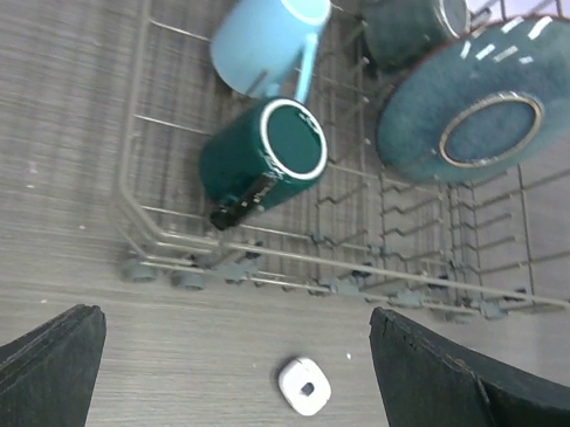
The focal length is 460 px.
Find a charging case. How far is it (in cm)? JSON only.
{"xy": [304, 384], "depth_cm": 44.5}
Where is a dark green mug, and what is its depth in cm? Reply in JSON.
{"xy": [267, 156], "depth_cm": 35.6}
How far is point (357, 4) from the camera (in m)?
0.573
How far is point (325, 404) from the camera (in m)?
0.479
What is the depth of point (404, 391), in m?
0.118
